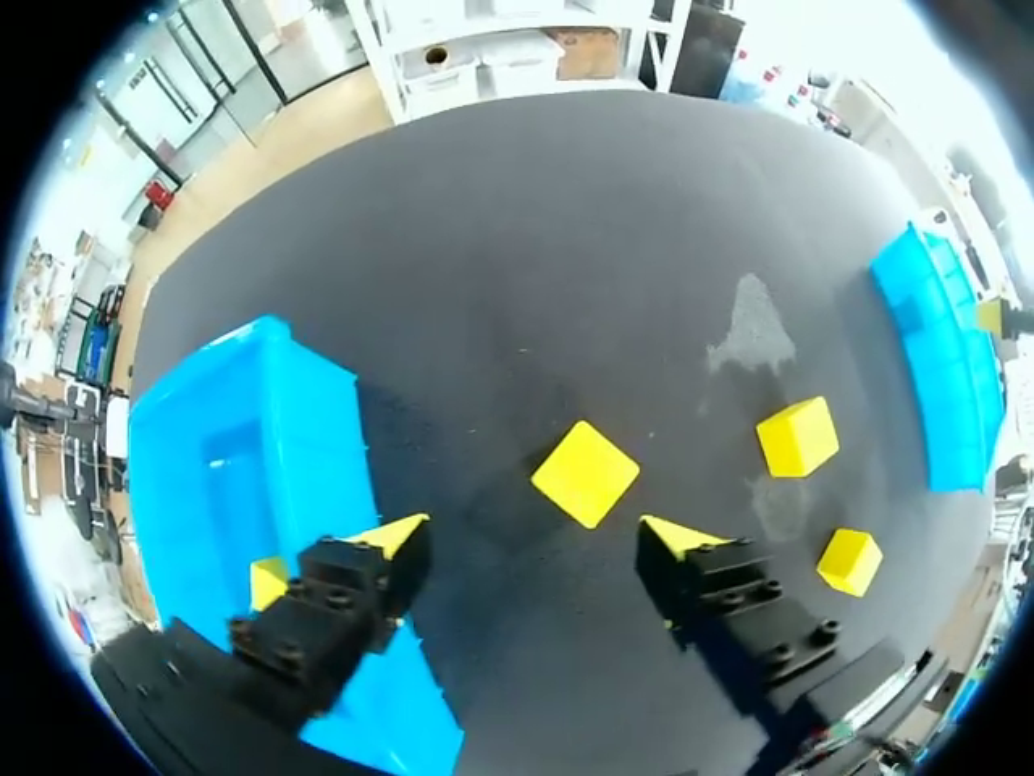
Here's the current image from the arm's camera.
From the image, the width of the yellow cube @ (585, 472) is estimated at 3 centimeters.
